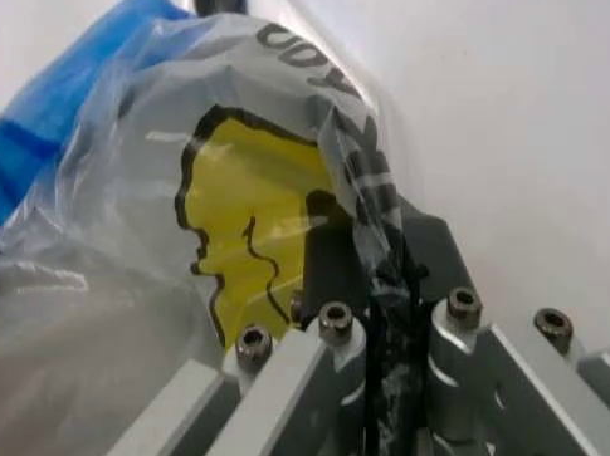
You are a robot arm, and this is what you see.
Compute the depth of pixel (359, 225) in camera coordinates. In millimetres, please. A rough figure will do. 108 mm
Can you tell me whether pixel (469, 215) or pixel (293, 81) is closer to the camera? pixel (293, 81)
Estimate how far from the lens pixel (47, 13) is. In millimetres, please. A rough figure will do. 522 mm
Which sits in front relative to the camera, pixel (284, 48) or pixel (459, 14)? pixel (284, 48)
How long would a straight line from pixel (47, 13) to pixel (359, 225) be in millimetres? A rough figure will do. 577 mm
